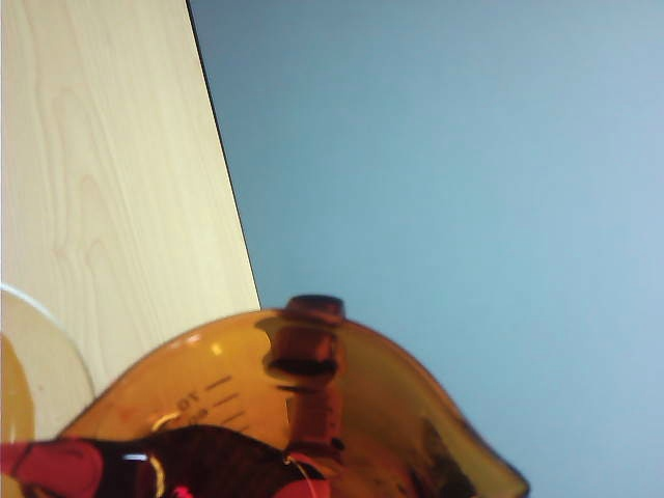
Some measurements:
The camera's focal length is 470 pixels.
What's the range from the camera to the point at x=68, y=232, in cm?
33.3 cm

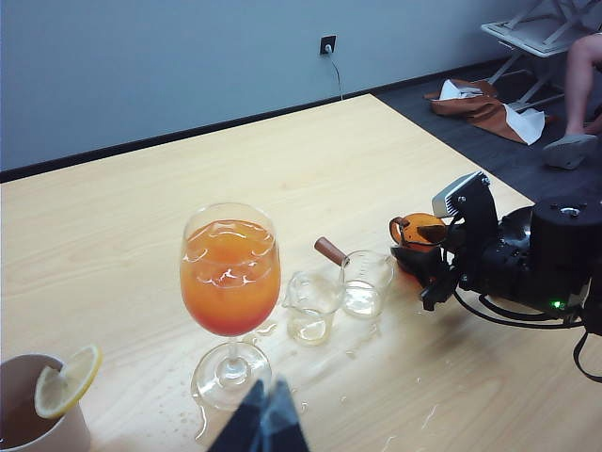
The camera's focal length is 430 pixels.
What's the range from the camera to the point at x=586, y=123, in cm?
263.6 cm

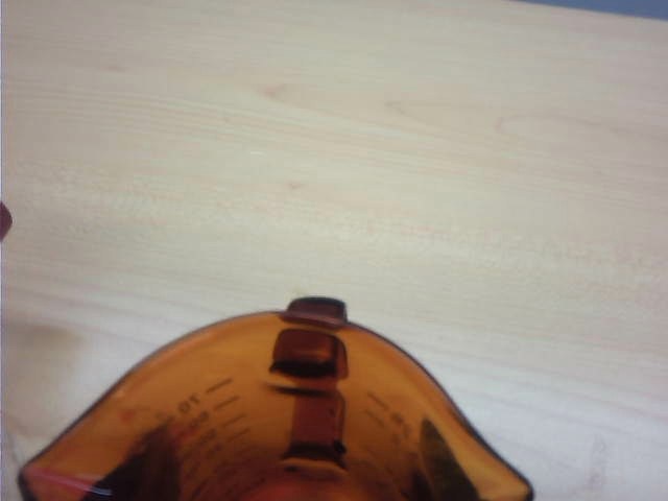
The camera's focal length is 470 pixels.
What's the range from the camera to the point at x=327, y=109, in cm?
26.2 cm

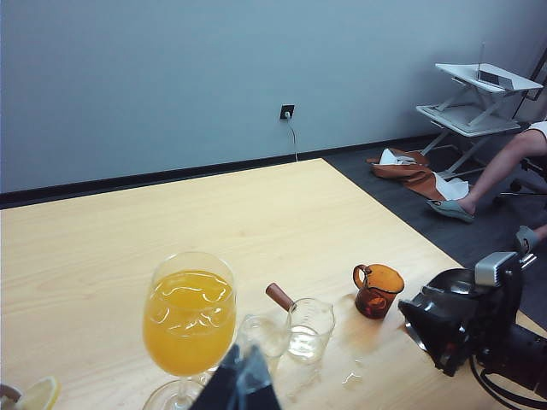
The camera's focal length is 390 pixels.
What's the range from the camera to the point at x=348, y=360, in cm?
51.1 cm

